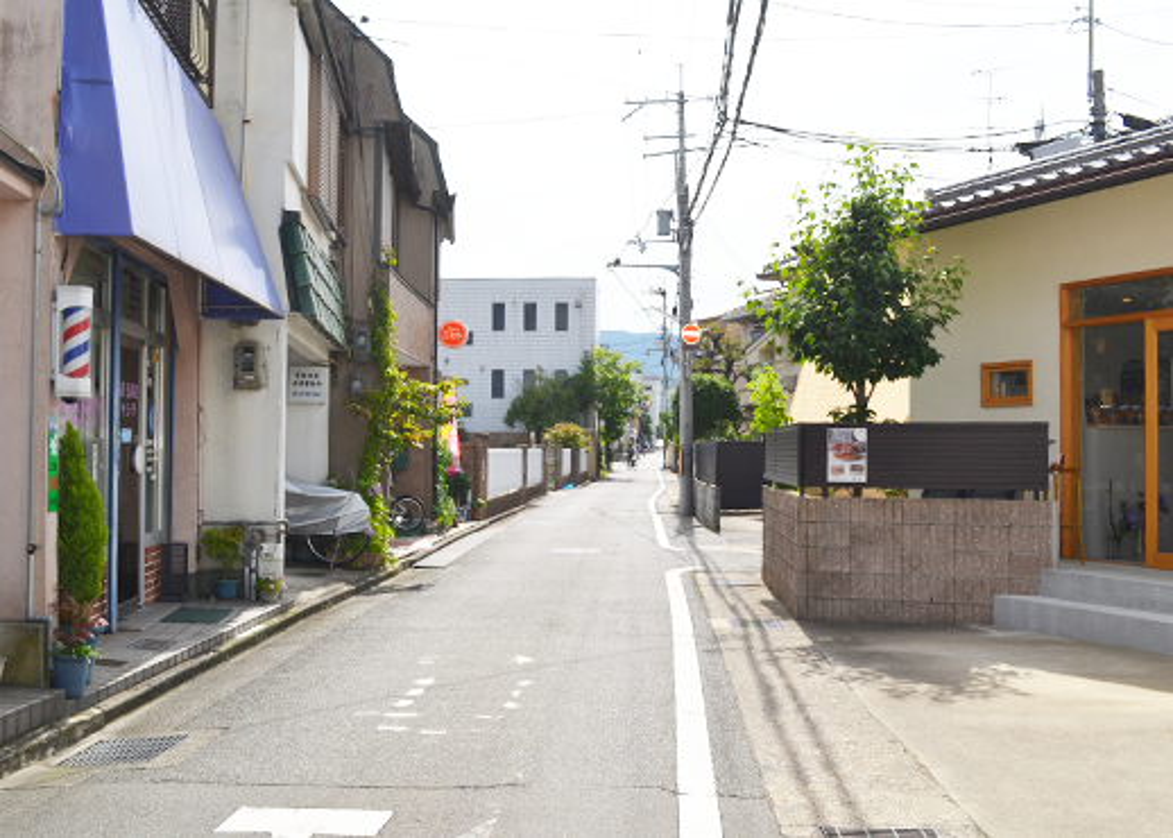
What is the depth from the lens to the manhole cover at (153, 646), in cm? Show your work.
Edges: (133, 643), (169, 647)
Physical size across the line of sight ≈ 30.0 cm
Apparent size = √((169 - 133)² + (647 - 643)²) = 36 px
Focal length ≈ 1040 px
Distance from the camera = focal length × physical size / apparent size = 1040 × 30.0 / 36 = 866.7 cm
